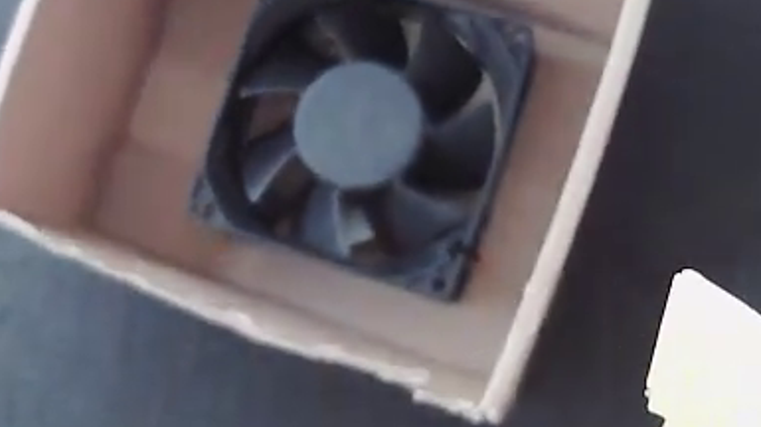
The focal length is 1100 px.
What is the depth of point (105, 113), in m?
0.383
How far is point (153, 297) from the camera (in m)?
0.391
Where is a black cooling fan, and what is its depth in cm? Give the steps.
Location: (366, 121)
Edges: (230, 81), (499, 167)
Apparent span = sqrt((499 - 230)^2 + (167 - 81)^2) = 282 px
Real span ≈ 9.2 cm
Depth = focal length * real span / apparent span = 1100 * 9.2 / 282 = 35.9 cm
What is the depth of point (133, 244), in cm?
39.4
